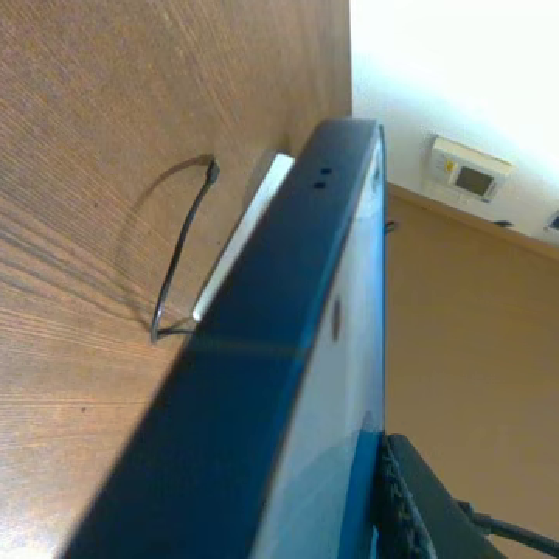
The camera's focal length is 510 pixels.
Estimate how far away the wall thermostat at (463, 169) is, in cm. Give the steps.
Physical size: about 12.1 cm
Endpoints: (429, 156), (501, 184)
Size in the image = sqrt((501 - 429)^2 + (184 - 156)^2) = 77 px
Distance = focal length * physical size / size in the image = 510 * 12.1 / 77 = 80.1 cm
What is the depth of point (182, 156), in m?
0.377
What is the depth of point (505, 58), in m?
0.552
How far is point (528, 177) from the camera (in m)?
0.758
